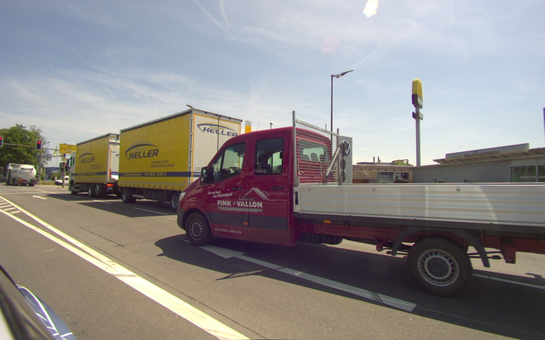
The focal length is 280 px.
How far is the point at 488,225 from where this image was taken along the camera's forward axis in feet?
10.3

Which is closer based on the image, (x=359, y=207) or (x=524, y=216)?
(x=524, y=216)

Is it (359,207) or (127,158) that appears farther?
(127,158)

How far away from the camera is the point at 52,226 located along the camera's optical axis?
812 cm

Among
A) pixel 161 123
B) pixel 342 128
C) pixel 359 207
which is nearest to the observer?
pixel 359 207

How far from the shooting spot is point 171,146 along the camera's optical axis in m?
11.9

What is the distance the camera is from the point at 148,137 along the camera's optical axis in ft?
44.3

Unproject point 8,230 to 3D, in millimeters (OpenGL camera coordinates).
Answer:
(-7068, -1625, -7705)

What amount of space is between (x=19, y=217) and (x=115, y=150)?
25.5 ft

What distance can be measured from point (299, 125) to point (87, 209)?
1161 centimetres

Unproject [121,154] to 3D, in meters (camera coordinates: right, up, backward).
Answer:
(-8.20, 0.78, -15.78)

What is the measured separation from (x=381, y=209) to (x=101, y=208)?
43.9ft

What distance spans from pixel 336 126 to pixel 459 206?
2168 millimetres

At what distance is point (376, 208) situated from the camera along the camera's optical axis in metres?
3.79

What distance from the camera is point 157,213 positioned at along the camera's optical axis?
11172 millimetres

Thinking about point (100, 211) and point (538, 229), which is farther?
point (100, 211)

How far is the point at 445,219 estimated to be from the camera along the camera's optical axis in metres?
3.31

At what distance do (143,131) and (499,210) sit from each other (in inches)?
554

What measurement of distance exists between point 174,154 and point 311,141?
8.51 meters

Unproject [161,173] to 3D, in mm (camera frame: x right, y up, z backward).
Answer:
(-4704, -203, -12416)

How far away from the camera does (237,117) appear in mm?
12286

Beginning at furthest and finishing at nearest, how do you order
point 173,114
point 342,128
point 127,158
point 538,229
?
1. point 127,158
2. point 173,114
3. point 342,128
4. point 538,229

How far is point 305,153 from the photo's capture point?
445 centimetres
